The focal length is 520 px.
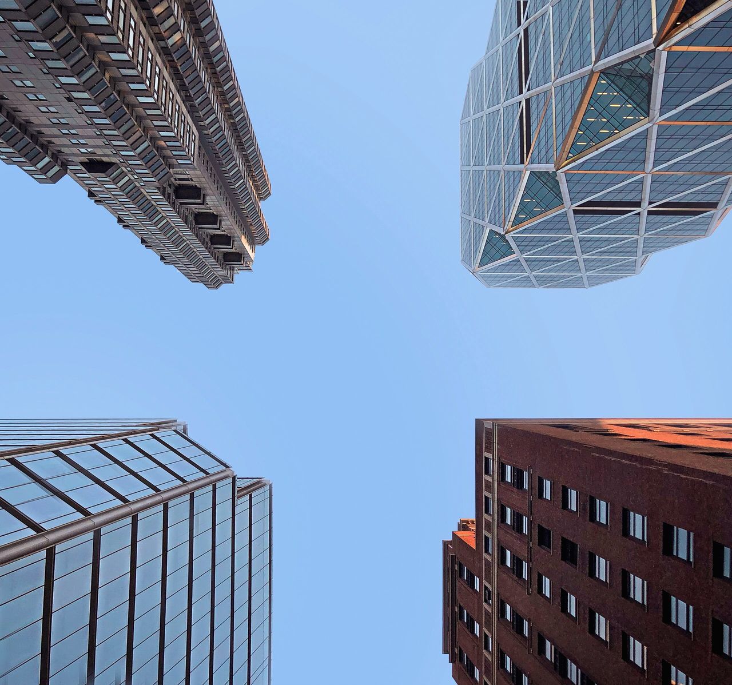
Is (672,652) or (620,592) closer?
(672,652)

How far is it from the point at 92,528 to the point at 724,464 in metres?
29.9

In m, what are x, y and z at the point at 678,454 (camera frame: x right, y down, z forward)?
(16.84, 6.02, 27.84)

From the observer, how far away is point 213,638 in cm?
3953

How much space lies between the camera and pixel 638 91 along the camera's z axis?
2302 inches

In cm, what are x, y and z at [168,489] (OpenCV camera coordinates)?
(-1278, 956, 3353)

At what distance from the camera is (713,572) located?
21.4 m

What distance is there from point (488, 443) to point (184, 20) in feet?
224

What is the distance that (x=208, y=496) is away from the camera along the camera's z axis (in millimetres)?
39312

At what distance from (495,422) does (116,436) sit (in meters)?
32.4

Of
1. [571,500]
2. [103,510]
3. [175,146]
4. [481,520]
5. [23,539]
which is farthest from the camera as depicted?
[175,146]

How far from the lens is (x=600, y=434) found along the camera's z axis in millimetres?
40594

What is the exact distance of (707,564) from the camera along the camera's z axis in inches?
852

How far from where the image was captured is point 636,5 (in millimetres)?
50188

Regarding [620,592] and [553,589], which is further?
[553,589]

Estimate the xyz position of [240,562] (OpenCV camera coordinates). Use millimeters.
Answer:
(-10932, 19149, 45000)

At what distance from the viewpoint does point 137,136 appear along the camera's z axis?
6906 cm

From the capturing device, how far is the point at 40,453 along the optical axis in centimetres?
2875

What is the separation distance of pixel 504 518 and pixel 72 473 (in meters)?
34.7

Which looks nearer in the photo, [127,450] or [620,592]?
[620,592]

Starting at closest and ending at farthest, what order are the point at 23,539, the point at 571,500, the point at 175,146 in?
the point at 23,539
the point at 571,500
the point at 175,146

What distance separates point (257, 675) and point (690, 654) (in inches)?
1603

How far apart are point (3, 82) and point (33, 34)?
11077 millimetres
